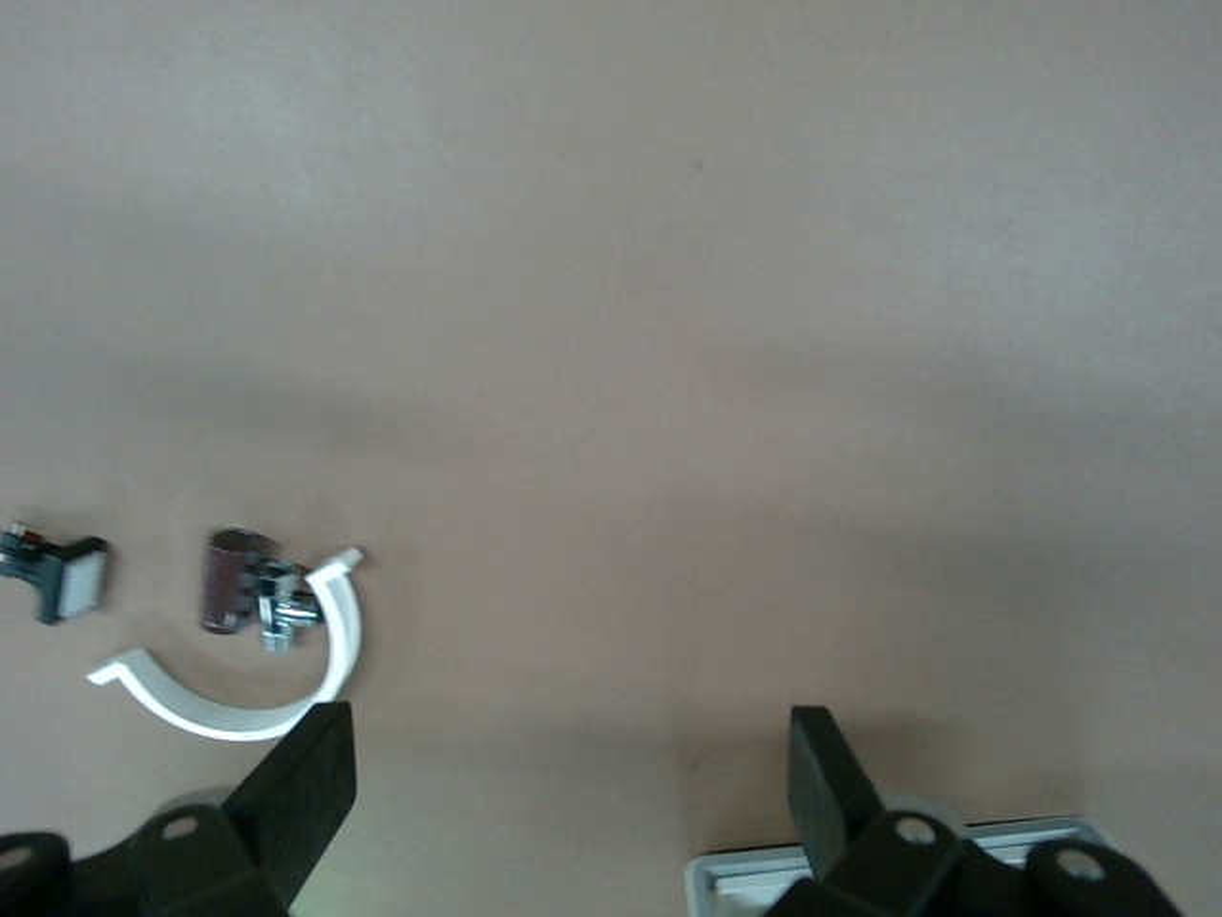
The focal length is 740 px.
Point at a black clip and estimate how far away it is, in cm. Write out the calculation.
Pixel: (56, 574)
Edge pixels: (42, 621), (55, 542)
Size in the image = sqrt((55 - 42)^2 + (621 - 542)^2) = 80 px
Physical size ≈ 5.0 cm
Depth = focal length * physical size / size in the image = 740 * 5.0 / 80 = 46.2 cm
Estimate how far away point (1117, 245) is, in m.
0.403
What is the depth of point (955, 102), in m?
0.384
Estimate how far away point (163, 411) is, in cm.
44.4
